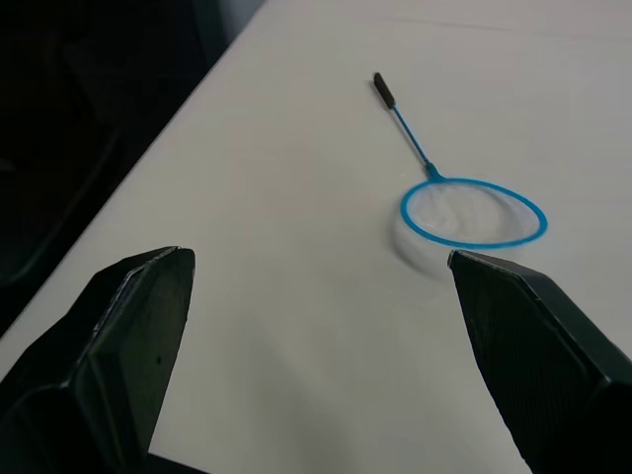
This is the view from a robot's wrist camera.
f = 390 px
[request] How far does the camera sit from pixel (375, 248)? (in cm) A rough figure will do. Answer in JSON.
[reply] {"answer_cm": 21}
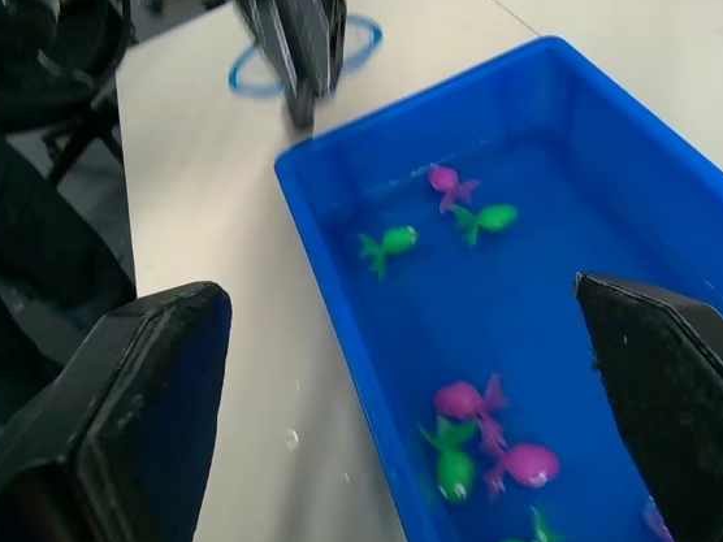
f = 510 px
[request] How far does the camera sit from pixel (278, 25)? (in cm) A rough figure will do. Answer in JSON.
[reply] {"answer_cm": 15}
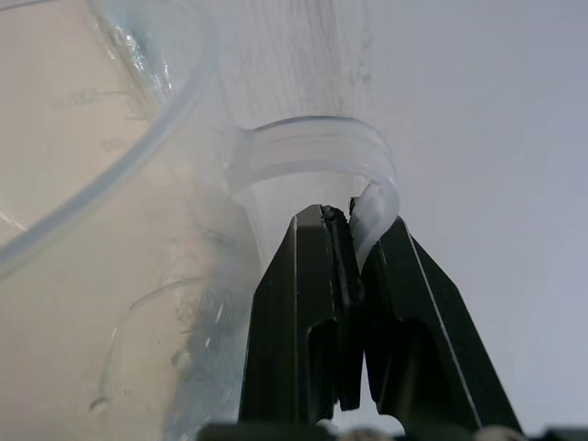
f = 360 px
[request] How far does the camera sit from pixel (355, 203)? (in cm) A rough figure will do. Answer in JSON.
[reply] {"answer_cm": 8}
